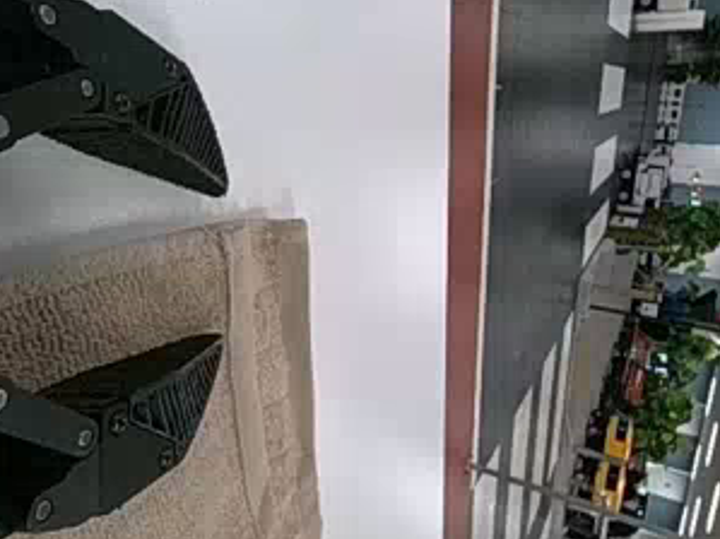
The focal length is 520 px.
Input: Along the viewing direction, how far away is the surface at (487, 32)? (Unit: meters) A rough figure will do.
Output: The surface at (487, 32) sits about 2.6 meters away.
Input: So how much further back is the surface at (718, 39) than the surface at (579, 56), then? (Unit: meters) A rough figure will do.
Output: It's 7.1 meters deeper.
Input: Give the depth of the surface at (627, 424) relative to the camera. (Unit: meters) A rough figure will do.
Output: The camera is 9.1 meters from the surface at (627, 424).
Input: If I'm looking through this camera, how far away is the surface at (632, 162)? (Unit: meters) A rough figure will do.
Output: Maybe 9.1 meters.
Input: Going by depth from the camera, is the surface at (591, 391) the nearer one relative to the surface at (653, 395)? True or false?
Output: true
